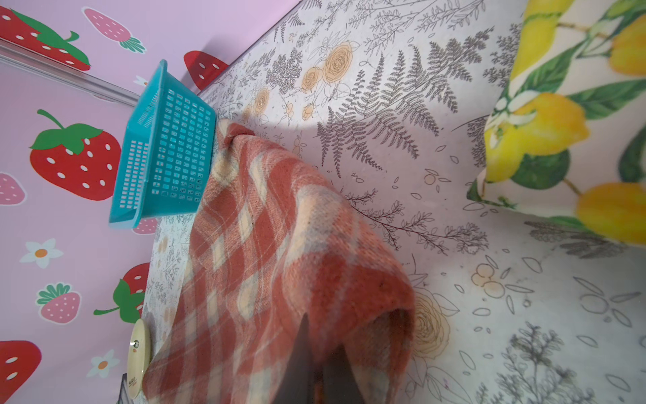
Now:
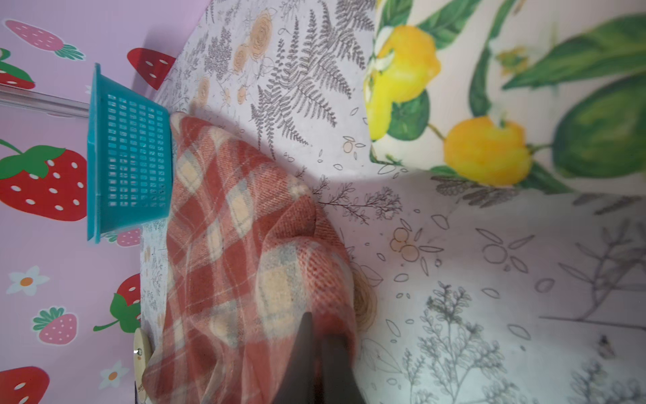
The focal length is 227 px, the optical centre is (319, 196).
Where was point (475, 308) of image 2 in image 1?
[568, 353]
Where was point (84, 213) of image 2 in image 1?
[109, 194]
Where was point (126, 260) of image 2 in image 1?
[137, 248]
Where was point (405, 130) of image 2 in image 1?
[534, 179]
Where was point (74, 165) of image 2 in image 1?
[107, 146]
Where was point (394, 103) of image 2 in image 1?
[526, 155]
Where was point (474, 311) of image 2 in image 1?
[567, 356]
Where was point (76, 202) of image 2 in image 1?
[102, 182]
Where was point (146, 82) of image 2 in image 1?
[193, 82]
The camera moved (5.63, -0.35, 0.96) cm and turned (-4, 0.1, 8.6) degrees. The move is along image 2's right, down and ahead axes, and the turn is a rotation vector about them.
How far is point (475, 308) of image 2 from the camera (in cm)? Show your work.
Same point in image 1: (568, 353)
Lens distortion: small, but non-square pixels can throw off triangulation
Depth by eye ≈ 10.2 cm
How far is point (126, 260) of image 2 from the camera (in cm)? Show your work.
Same point in image 1: (137, 248)
Lens distortion: small
With the camera's turn undone = (137, 248) rotated by (4, -0.1, -8.6) degrees = (148, 258)
Disparity in x = 148 - 126 = 22 px
Pixels from centre = 148 - 319 = -171 px
Depth = (focal length × move right - pixels from centre × move ahead) / disparity = (227 × 5.63 - (-171) × 0.96) / 22 = (1278.01 - (-164.16)) / 22 = 1442.17 / 22 = 65.6 cm
